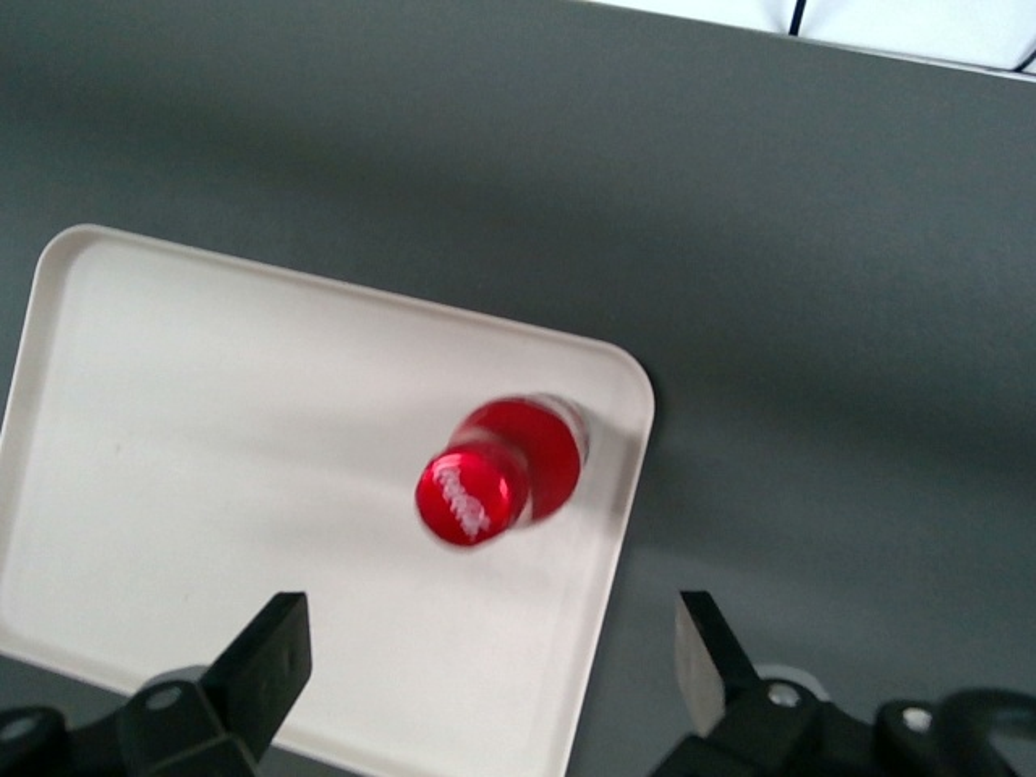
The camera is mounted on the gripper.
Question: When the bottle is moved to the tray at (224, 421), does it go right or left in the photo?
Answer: left

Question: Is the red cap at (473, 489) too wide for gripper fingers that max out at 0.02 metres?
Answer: Yes

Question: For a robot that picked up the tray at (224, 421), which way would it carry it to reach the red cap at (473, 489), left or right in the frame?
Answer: right

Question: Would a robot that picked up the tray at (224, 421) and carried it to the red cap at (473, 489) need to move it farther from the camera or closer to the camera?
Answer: closer

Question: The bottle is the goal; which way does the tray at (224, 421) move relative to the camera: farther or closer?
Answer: closer

